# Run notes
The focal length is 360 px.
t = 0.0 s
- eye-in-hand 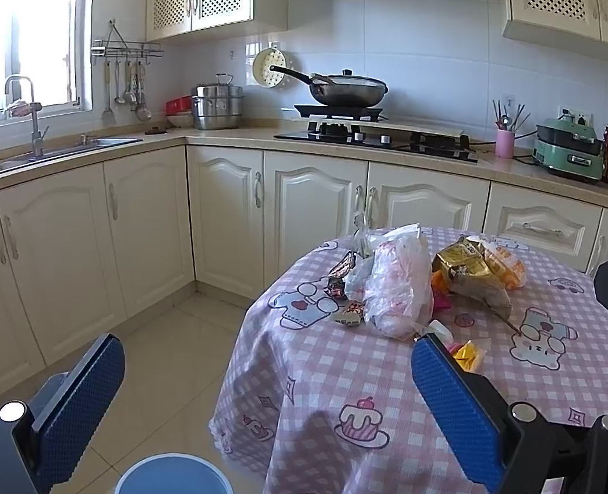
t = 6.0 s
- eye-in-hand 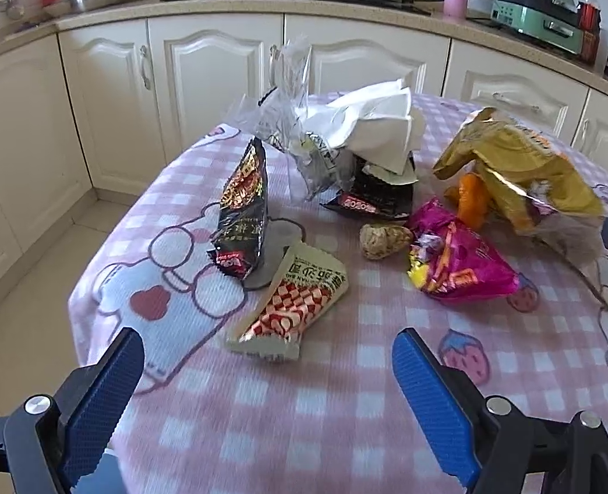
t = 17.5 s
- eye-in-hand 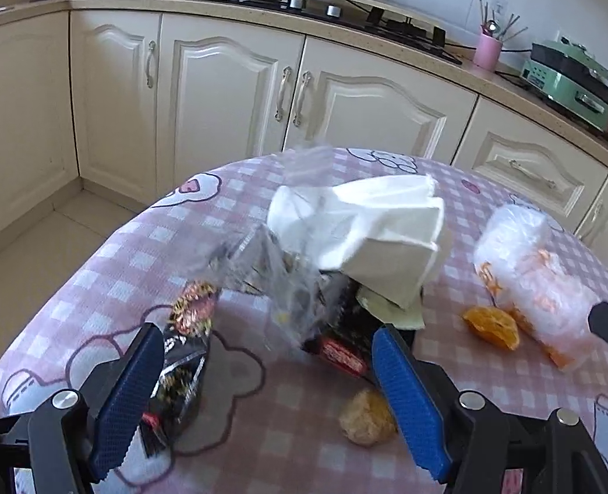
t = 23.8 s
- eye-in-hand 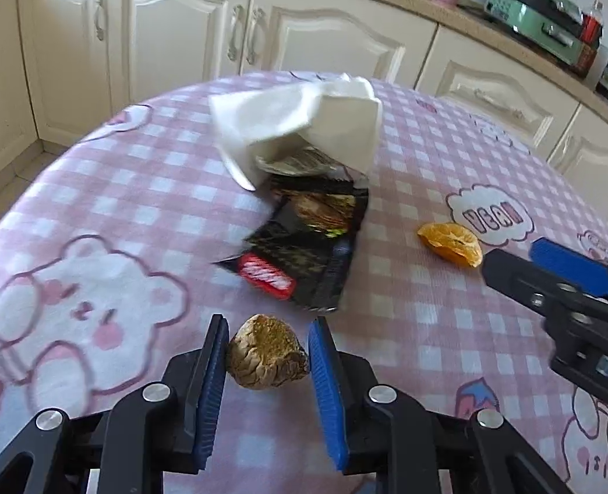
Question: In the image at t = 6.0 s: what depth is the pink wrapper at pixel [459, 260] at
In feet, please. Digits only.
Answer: 0.5

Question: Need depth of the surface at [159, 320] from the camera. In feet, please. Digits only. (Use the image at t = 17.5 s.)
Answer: 0.5

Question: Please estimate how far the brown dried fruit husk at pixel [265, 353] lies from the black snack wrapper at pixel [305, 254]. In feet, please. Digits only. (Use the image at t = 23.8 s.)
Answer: 0.2

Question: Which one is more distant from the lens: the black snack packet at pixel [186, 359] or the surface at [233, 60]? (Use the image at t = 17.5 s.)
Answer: surface at [233, 60]

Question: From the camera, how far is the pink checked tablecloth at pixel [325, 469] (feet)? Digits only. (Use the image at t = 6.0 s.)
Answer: 0.4

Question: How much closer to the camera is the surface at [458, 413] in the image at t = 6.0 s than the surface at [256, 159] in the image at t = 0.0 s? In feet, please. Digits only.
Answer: 4.2

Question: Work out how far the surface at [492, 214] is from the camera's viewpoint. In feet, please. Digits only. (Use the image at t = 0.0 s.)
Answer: 3.3

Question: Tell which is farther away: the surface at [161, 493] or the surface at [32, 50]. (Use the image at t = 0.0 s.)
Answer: surface at [32, 50]

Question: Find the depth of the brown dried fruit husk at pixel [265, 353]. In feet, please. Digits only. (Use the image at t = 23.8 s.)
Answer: 0.4

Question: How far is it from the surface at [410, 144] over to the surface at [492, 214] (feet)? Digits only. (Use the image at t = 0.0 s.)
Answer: 1.4

